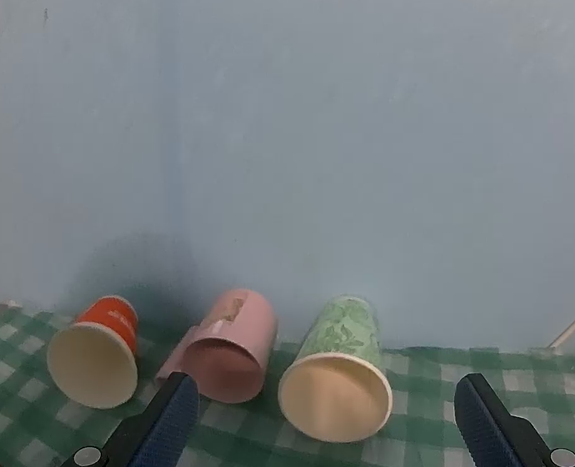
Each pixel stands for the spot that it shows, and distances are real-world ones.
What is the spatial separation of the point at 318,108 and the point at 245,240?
146 mm

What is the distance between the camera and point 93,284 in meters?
0.441

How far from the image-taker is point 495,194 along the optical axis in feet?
1.046

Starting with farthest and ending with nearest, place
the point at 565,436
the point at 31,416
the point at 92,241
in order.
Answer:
1. the point at 92,241
2. the point at 31,416
3. the point at 565,436

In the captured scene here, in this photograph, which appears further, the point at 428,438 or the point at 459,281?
the point at 459,281

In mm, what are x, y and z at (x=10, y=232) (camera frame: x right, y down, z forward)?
(-393, -14, 444)

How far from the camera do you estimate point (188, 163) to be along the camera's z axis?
0.366m

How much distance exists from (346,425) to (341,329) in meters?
0.080

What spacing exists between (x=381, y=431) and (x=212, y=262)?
0.769 ft

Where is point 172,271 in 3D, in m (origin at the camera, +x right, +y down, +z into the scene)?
(-0.127, 0.039, 0.412)

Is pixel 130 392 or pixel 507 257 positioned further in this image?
pixel 507 257

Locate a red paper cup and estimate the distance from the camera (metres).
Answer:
(99, 351), 0.307 metres

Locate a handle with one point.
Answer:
(175,357)

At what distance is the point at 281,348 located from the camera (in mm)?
398

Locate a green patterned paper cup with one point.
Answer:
(340, 373)

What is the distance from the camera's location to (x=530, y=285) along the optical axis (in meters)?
0.340

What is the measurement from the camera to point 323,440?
0.275 metres

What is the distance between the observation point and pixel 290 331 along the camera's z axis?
0.410m

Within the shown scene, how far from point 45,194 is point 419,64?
433 mm

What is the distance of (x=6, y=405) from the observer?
0.295 meters
